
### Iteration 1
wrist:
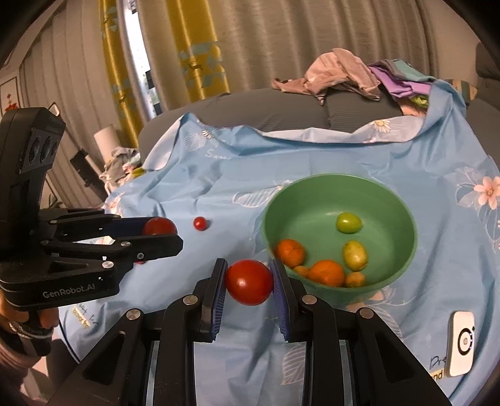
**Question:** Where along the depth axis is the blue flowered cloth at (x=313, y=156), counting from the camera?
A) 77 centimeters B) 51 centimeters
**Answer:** B)

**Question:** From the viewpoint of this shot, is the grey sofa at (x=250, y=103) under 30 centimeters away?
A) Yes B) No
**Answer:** B)

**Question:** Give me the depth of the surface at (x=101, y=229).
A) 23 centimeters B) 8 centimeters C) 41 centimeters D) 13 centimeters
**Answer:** D)

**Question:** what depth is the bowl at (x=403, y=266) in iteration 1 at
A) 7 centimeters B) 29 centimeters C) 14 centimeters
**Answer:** C)


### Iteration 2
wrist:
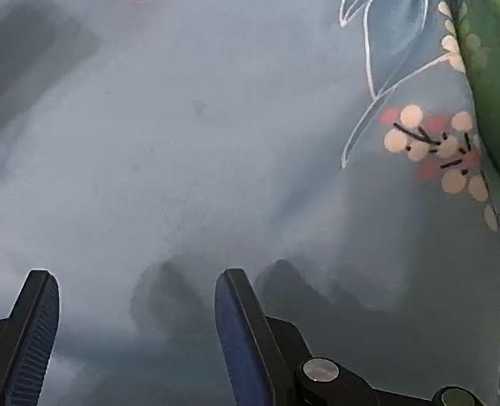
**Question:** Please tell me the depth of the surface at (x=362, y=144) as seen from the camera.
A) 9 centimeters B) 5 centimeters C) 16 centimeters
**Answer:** C)

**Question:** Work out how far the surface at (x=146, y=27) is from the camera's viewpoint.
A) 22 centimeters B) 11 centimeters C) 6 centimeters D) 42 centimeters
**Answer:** A)

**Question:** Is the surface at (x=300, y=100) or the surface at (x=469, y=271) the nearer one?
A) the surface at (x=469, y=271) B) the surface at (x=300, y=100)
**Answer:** A)

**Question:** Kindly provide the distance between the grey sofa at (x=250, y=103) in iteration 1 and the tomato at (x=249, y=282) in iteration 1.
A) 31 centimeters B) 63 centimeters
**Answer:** B)

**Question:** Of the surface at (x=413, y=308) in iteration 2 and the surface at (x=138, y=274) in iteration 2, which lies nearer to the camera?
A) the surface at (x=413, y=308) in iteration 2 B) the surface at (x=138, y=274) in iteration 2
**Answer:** A)

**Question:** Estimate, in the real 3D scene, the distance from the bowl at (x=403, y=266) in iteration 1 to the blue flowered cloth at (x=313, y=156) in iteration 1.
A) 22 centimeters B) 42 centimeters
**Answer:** B)

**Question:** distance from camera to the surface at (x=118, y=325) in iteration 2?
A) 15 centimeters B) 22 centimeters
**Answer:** A)

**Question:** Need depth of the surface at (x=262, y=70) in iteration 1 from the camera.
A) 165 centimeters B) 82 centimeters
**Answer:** B)

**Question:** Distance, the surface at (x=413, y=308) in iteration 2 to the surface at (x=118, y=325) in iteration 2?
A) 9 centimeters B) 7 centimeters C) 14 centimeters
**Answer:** A)

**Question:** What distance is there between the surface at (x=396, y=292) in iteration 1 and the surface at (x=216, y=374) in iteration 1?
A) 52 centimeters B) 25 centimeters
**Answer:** B)

